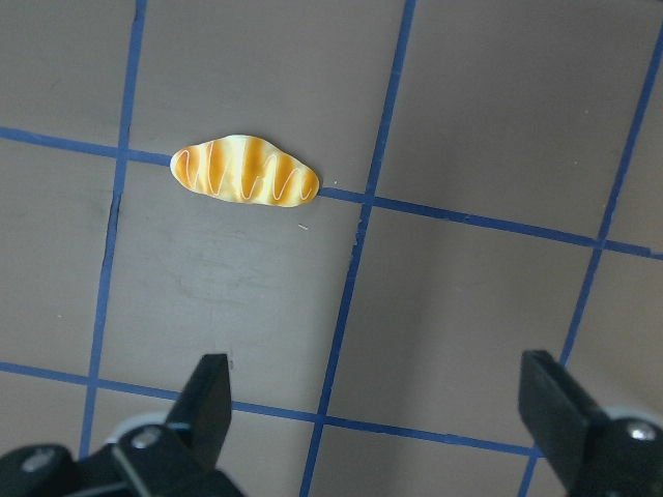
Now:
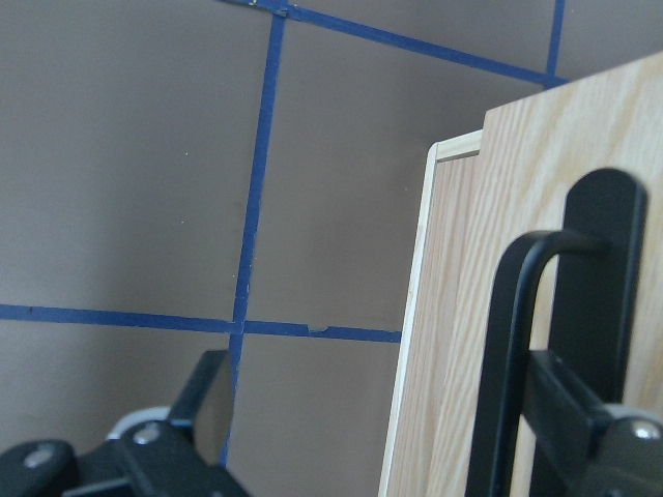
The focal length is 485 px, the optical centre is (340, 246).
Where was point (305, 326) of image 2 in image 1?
[648, 249]
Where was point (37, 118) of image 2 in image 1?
[493, 82]
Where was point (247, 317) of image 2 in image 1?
[607, 237]
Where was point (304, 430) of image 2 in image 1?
[632, 327]
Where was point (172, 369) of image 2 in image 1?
[549, 268]
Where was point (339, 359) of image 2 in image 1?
out of view
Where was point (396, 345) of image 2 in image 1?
out of view
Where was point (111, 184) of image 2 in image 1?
[532, 131]
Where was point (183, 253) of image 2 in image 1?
[571, 185]
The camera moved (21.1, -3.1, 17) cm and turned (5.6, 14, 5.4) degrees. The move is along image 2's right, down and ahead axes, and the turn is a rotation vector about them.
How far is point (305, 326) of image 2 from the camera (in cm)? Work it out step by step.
Match in image 1: (648, 249)
Lens distortion: small
With the camera's turn undone = (648, 249) rotated by (-5.6, -14, -5.4) degrees = (503, 273)
Shift in x = 503 - 305 = 198 px
Pixels from centre = 503 - 340 = 163 px
Depth = (focal length * move right - pixels from centre * move ahead) / shift = (485 * 21.1 - 163 * 17) / 198 = (10233.5 - 2771) / 198 = 7462.5 / 198 = 37.7 cm
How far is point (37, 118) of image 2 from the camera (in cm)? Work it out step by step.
Match in image 1: (493, 82)
Lens distortion: small
With the camera's turn undone = (493, 82) rotated by (-5.6, -14, -5.4) degrees = (355, 132)
Shift in x = 355 - 37 = 318 px
Pixels from centre = 355 - 340 = 15 px
Depth = (focal length * move right - pixels from centre * move ahead) / shift = (485 * 21.1 - 15 * 17) / 318 = (10233.5 - 255) / 318 = 9978.5 / 318 = 31.4 cm
